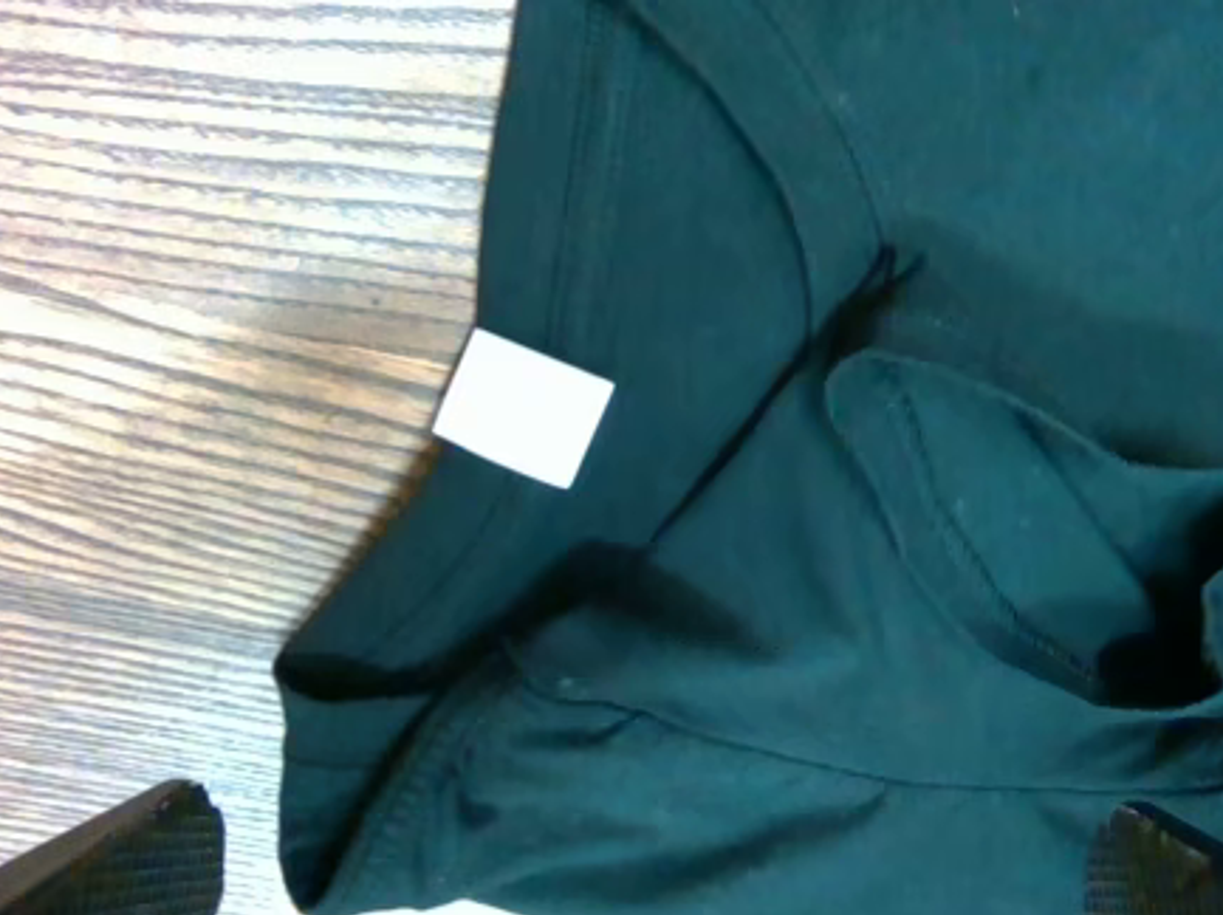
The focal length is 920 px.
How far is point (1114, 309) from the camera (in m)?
0.225
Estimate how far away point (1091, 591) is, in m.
0.243
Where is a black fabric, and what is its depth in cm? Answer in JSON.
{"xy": [735, 704], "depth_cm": 23.9}
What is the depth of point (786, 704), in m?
0.242
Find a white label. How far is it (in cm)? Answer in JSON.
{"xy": [523, 405], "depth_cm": 21.6}
